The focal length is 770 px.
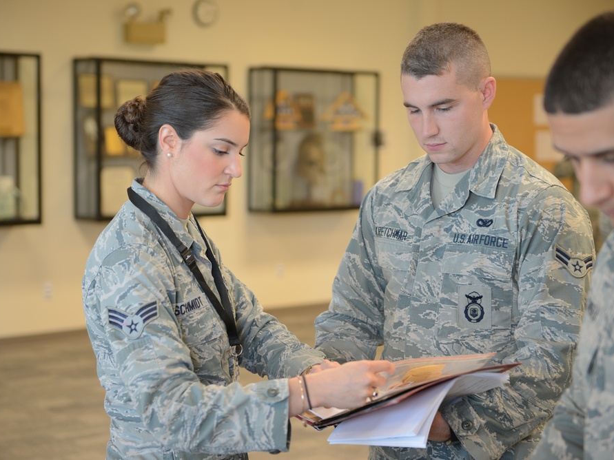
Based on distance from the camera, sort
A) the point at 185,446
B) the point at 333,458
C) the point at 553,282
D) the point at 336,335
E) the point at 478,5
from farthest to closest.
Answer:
the point at 478,5 → the point at 333,458 → the point at 336,335 → the point at 553,282 → the point at 185,446

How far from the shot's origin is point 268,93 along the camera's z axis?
8.25 meters

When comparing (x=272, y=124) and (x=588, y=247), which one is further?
(x=272, y=124)

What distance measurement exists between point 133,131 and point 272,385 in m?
0.82

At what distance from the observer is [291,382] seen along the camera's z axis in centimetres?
167

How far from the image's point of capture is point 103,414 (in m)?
5.21

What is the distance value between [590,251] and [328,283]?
7.07 m

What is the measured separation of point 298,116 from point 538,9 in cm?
406

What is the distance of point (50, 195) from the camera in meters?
7.22

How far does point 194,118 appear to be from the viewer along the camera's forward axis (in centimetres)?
193

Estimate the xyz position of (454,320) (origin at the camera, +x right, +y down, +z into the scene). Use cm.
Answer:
(40, 25, 210)

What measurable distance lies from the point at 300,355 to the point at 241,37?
6.59 metres

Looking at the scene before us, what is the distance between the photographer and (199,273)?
6.16 feet

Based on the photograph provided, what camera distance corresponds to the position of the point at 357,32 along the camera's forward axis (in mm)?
9002

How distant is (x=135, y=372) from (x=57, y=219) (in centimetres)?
603

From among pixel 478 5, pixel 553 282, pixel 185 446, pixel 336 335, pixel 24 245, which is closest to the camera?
pixel 185 446

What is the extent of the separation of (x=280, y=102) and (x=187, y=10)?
1343 millimetres

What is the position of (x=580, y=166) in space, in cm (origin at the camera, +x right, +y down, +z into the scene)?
(42, -10, 119)

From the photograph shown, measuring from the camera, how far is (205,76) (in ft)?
6.55

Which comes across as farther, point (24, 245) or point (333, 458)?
point (24, 245)

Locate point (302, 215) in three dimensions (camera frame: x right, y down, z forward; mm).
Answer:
(-55, -169, 8750)

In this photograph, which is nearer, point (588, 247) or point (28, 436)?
point (588, 247)

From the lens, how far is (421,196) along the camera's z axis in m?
2.23
